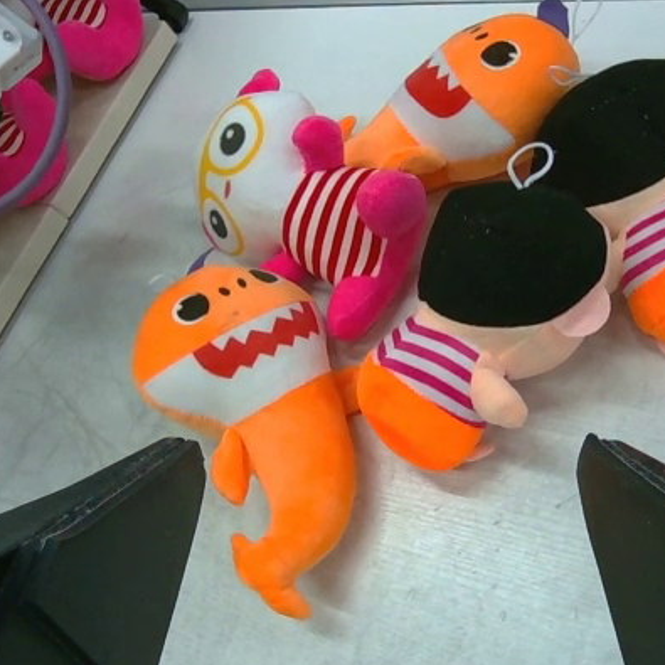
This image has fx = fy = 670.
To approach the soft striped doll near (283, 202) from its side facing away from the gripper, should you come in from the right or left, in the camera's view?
Left
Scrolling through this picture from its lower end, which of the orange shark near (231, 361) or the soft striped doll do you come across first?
The orange shark
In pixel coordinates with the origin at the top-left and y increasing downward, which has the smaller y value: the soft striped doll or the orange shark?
The soft striped doll
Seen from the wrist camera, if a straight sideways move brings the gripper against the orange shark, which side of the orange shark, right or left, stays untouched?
Left
